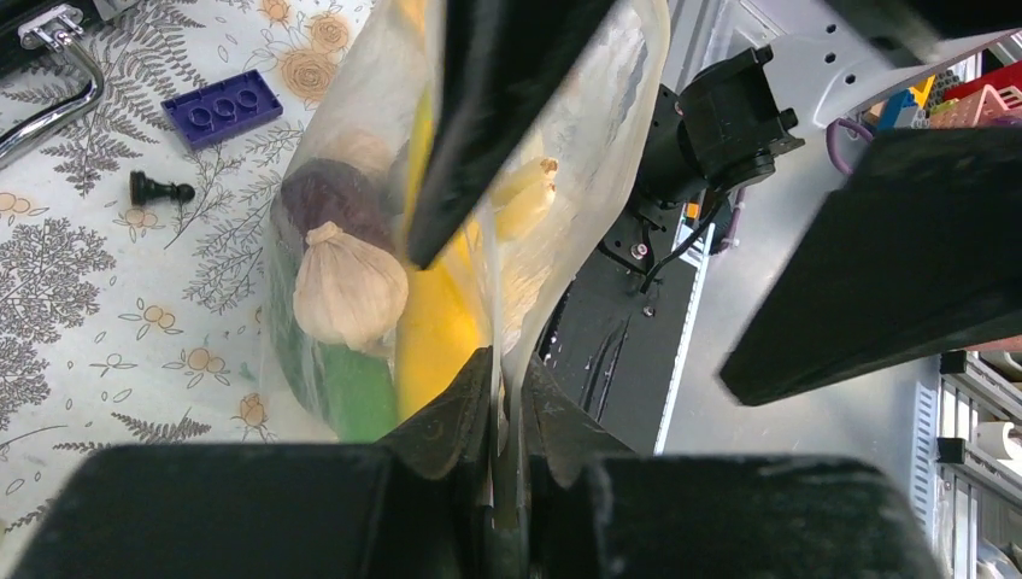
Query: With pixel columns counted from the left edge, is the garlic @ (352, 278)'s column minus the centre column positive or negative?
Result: Negative
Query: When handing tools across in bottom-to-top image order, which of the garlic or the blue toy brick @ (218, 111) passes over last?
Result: The blue toy brick
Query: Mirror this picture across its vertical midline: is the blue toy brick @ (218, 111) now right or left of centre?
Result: Right
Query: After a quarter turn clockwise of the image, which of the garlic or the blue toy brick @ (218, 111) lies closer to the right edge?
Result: The blue toy brick
